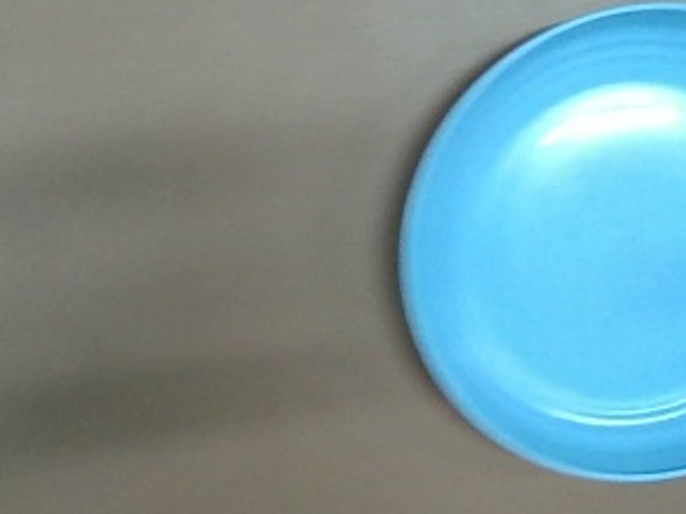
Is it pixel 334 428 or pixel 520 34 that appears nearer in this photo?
pixel 520 34

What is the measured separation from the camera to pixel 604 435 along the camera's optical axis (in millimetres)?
396

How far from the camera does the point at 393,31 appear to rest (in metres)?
0.38

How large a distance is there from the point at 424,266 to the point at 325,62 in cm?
9.4

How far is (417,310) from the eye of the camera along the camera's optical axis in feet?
1.22

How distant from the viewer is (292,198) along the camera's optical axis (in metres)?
0.39

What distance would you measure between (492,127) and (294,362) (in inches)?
5.19

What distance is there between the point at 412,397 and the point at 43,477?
0.17 metres

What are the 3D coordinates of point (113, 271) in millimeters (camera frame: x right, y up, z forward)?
(-99, -6, 392)

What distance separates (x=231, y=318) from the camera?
0.40 meters

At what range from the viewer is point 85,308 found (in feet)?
1.30

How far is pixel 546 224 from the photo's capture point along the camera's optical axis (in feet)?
1.27

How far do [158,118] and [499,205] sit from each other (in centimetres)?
14.7

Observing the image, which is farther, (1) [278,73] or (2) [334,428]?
(2) [334,428]

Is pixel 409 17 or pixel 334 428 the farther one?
pixel 334 428

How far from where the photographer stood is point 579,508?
0.41 meters

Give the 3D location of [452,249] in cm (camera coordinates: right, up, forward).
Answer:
(4.6, 0.3, 38.1)

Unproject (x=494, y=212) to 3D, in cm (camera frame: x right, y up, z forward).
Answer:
(6.4, 1.9, 38.3)

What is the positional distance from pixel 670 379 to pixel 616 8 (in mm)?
162

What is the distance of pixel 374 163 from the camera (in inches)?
15.14

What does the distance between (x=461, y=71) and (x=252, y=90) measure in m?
0.09
